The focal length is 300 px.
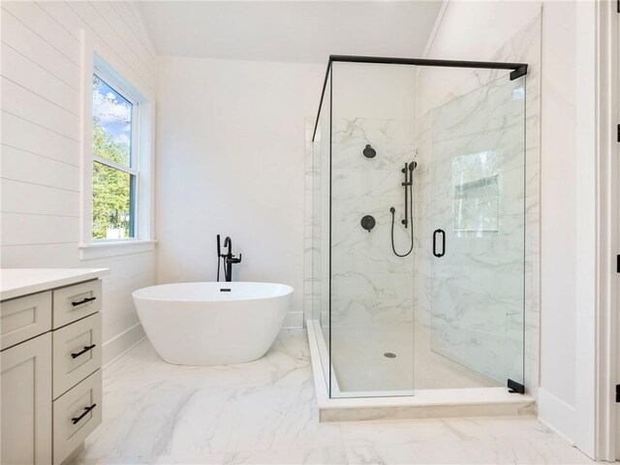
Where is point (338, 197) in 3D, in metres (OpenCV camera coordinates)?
(0.20, -0.25, 2.13)

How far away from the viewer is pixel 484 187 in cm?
216

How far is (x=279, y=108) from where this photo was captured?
3246mm

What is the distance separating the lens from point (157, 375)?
2125 mm

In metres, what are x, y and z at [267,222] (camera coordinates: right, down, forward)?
(-0.45, -0.11, 3.24)

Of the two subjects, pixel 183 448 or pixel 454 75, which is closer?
pixel 183 448

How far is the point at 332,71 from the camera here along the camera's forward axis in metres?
1.97

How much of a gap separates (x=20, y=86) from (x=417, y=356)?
3.08 m

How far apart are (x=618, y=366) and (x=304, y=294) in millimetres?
2402

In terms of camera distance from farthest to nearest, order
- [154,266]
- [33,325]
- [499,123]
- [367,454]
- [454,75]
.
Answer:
[154,266], [454,75], [499,123], [367,454], [33,325]

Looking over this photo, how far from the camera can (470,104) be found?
2.27m

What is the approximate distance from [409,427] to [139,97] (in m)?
3.44

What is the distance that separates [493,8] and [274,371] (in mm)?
3037

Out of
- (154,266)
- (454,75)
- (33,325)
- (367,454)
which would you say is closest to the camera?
(33,325)

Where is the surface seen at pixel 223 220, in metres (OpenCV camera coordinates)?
(-0.92, -0.13, 3.21)

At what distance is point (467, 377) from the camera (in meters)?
2.06

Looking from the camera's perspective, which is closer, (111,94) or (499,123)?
(499,123)

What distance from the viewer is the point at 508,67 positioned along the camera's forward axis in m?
1.83

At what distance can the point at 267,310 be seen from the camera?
7.55 ft

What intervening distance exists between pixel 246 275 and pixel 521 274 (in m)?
2.41

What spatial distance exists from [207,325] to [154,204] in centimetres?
160

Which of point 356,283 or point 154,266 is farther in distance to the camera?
point 154,266

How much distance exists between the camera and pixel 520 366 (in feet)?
5.91
